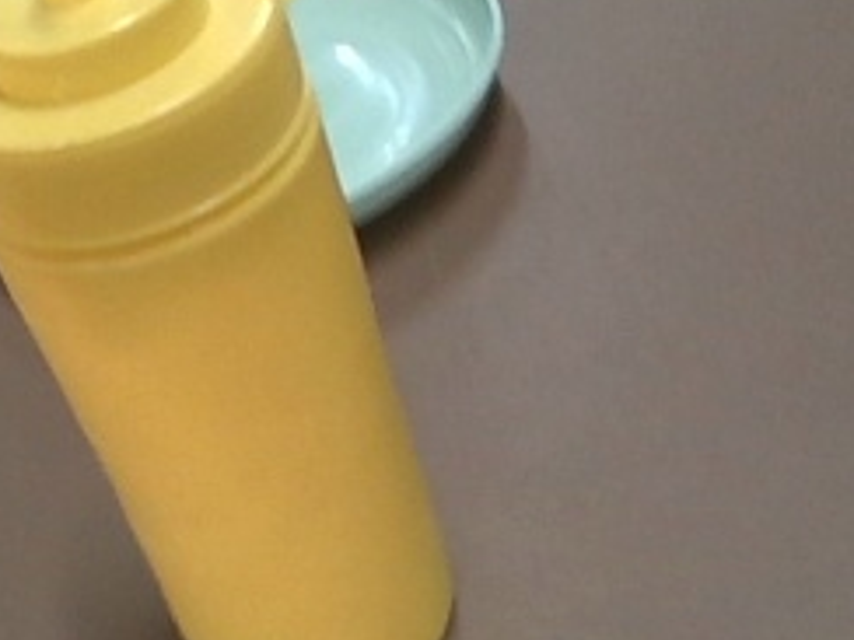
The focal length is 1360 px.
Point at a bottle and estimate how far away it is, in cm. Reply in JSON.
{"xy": [183, 337], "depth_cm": 21.9}
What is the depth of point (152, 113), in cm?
19.7
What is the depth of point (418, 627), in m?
0.286
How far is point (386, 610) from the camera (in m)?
0.277
